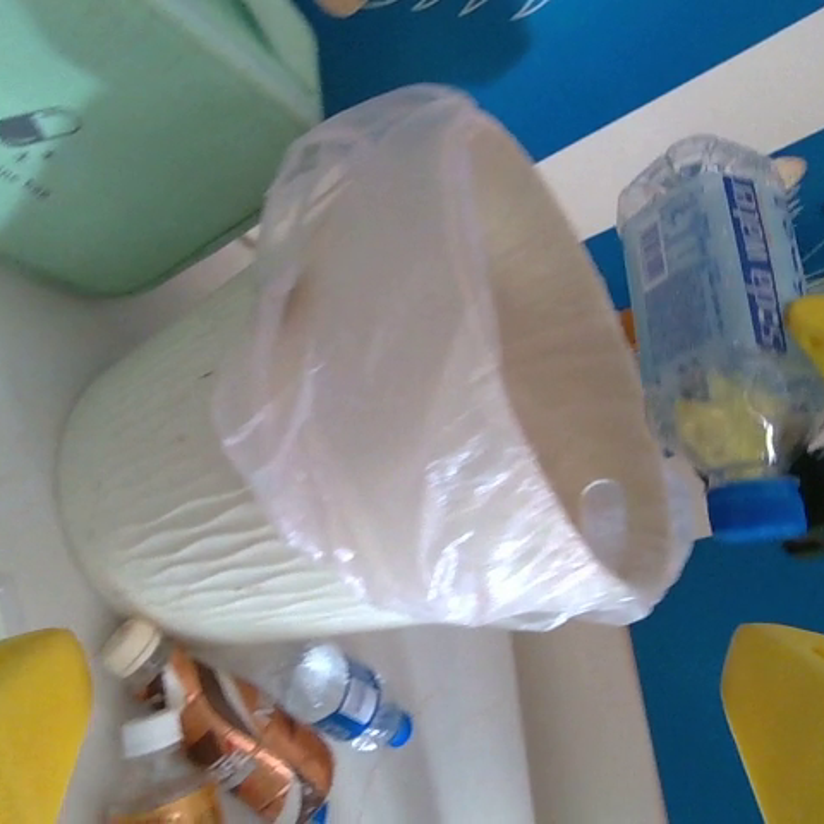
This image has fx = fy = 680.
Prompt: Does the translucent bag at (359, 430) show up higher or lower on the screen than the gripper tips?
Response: Higher

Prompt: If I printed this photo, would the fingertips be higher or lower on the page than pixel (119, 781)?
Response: Higher

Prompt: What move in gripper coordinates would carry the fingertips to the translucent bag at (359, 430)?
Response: 1.6 cm to the left, then 4.4 cm down, then 15.5 cm forward

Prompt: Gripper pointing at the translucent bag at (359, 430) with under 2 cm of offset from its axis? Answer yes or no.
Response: No

